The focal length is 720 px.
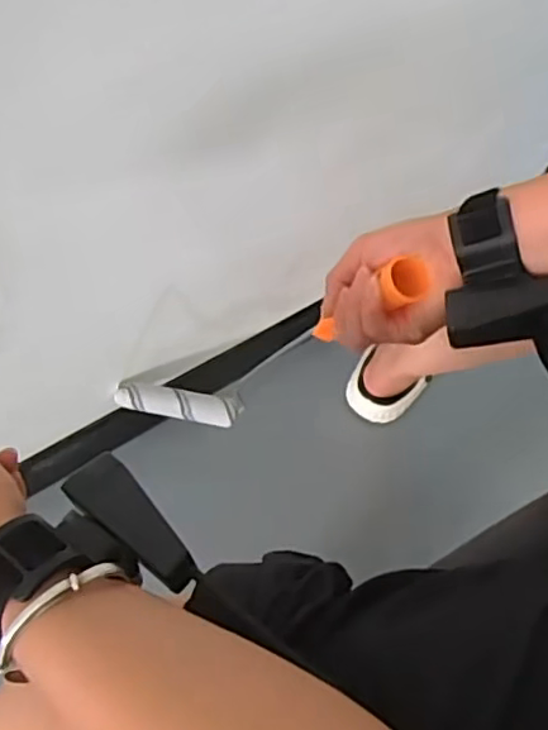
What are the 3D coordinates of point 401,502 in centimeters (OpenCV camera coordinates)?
(18.0, 19.6, 103.3)

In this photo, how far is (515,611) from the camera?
1.159 feet

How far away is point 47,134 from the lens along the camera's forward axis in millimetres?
583

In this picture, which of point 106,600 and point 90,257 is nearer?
point 106,600

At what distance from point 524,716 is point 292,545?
724 millimetres

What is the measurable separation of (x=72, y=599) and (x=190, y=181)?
1.684 feet

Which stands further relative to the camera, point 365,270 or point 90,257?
point 90,257

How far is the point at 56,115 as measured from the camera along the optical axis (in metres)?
0.58

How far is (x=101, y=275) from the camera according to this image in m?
0.72

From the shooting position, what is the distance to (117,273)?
73.5cm

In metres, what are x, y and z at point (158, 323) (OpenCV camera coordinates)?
(-0.137, -0.050, 0.843)

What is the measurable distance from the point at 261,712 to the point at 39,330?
1.779 feet

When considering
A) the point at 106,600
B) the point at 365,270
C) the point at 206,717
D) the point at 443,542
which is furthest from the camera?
the point at 443,542

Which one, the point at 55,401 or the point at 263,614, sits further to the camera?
the point at 55,401

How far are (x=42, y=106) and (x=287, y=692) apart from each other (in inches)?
19.25

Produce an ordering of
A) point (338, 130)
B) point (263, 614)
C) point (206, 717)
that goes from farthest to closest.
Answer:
point (338, 130) > point (263, 614) > point (206, 717)

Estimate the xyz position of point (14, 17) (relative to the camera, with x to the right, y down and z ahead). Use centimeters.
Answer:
(-18.9, -25.3, 51.3)

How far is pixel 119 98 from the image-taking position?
603 mm

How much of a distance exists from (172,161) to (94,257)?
0.12 meters

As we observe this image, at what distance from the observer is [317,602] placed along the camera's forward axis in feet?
1.13

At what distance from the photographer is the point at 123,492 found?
332 millimetres

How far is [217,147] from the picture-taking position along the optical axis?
0.69 meters

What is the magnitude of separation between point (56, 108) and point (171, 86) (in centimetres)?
10.7
